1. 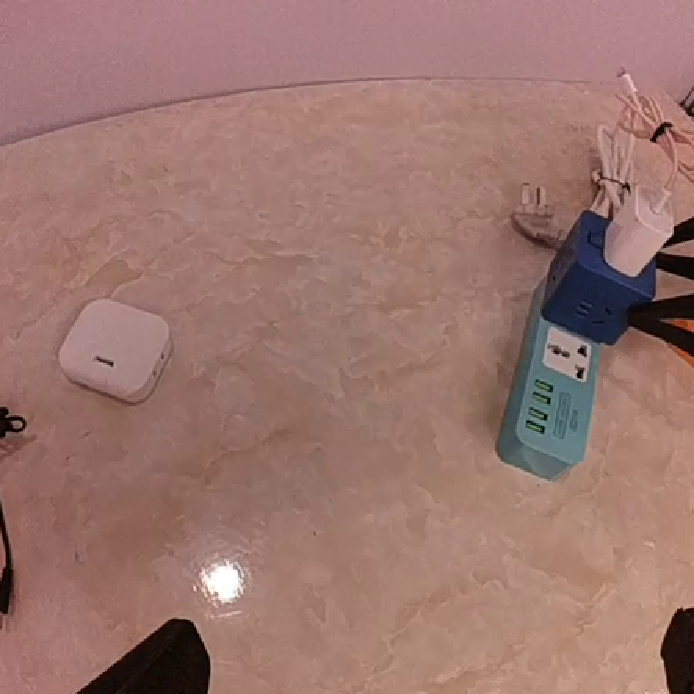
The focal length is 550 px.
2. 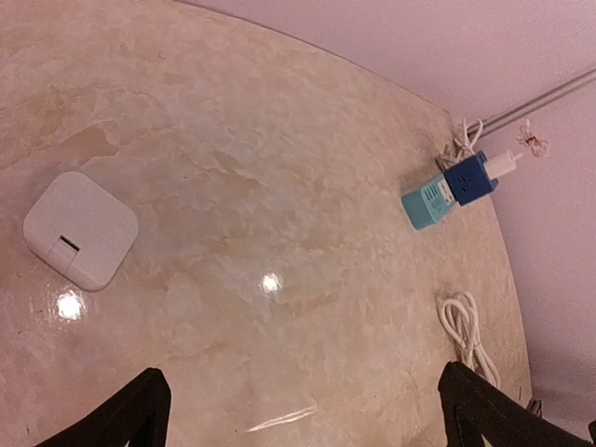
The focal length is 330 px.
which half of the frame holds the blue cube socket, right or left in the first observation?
Right
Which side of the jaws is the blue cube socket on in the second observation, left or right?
Right
